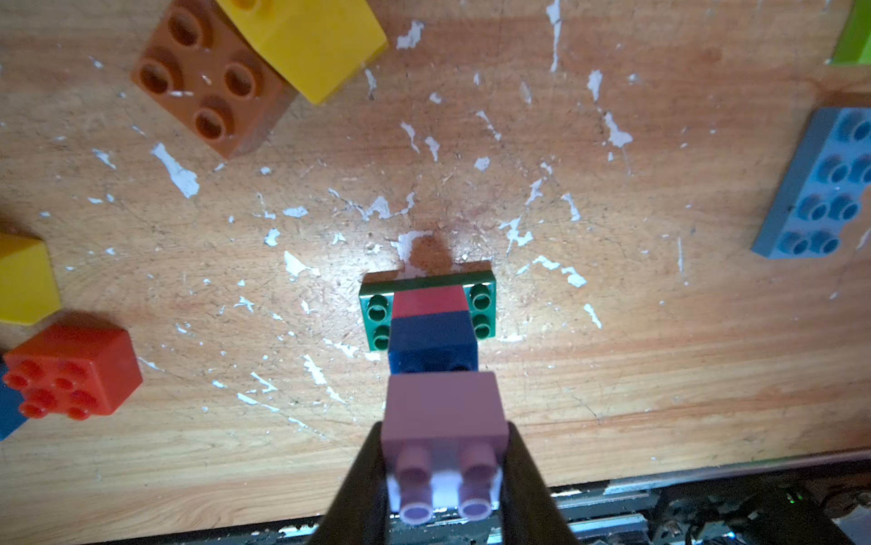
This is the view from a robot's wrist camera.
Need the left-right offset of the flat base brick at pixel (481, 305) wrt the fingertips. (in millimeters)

About 19 millimeters to the right, I think.

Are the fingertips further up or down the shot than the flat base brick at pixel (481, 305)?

The fingertips are further down in the shot.

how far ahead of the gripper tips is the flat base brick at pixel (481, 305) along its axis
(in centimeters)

5.6 centimeters ahead.

